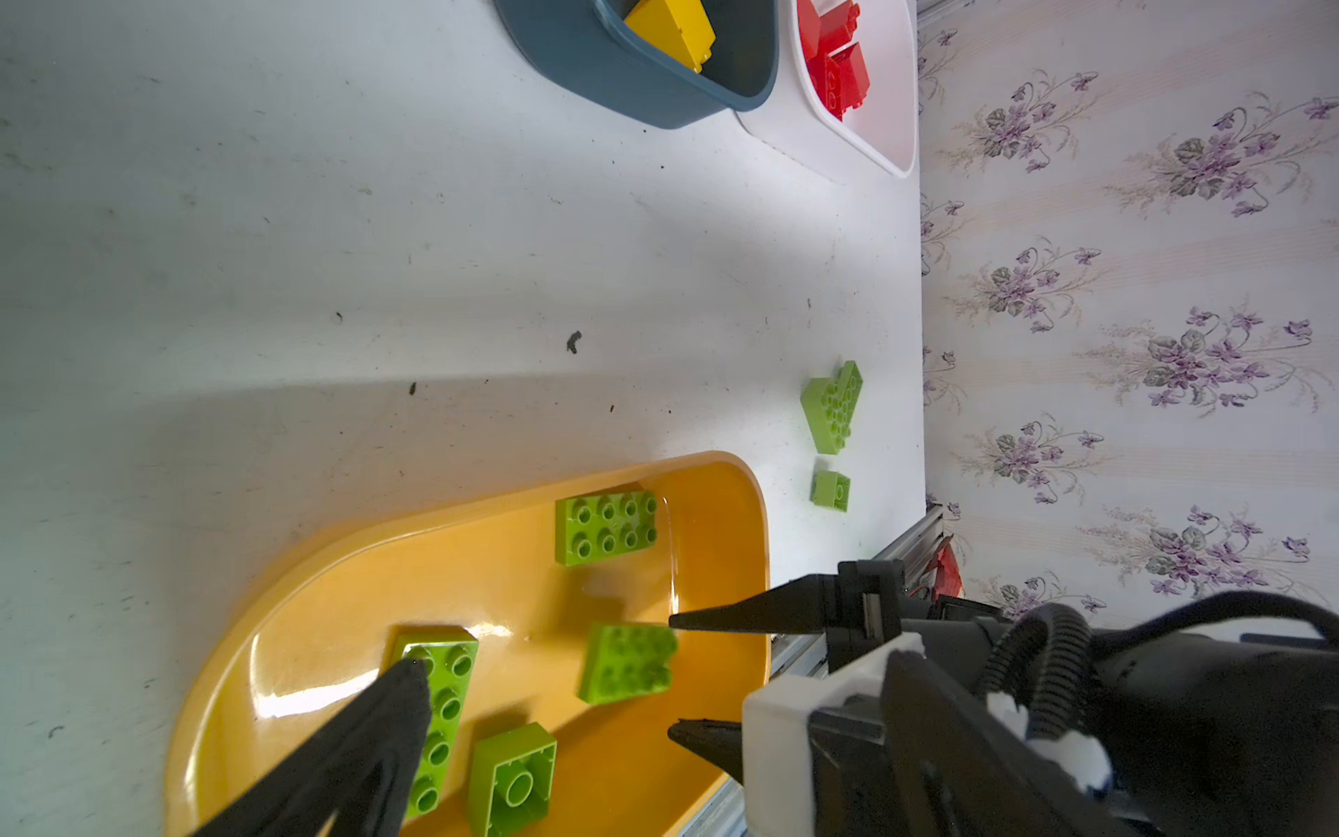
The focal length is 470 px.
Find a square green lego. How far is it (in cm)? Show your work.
Pixel: (513, 757)
Opposite edges: (470, 777), (552, 783)
Apparent span = sqrt((552 - 470)^2 + (783 - 777)^2) = 82 px
Real span ≈ 3.8 cm
Distance = focal length * real span / apparent span = 470 * 3.8 / 82 = 21.8 cm
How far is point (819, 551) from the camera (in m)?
0.460
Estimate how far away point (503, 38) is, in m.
0.223
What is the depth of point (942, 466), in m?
0.772
